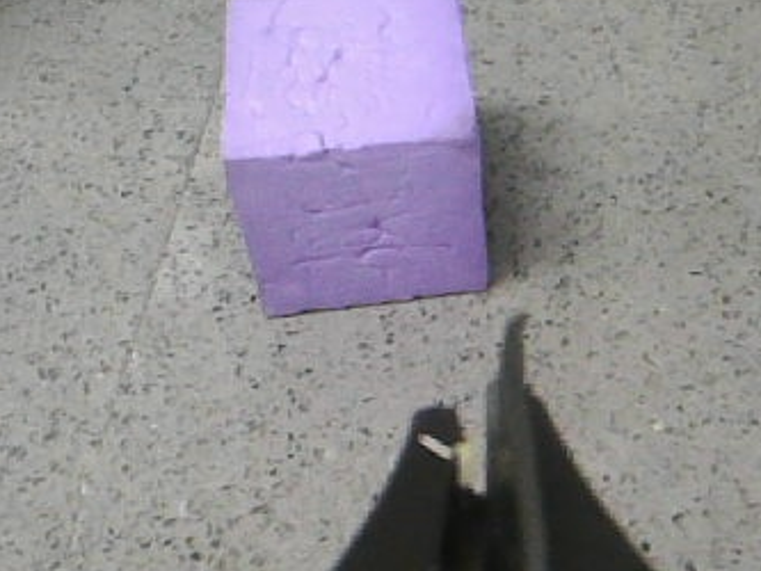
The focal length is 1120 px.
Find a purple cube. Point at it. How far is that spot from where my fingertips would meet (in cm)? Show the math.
Where the fingertips would meet: pixel (489, 490), depth ≈ 11.7 cm
Purple cube: pixel (355, 179), depth ≈ 25.8 cm
Ahead = object depth - fingertip depth = 25.8 - 11.7 = 14.1 cm
Right of the fingertips ≈ -2.7 cm
Down from the fingertips ≈ -3.2 cm
Distance = sqrt(ahead^2 + right^2 + down^2) = sqrt(14.1^2 + (-2.7)^2 + (-3.2)^2) = 14.7 cm
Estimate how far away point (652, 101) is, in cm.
33.9
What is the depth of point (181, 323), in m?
0.292
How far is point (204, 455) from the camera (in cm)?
26.6
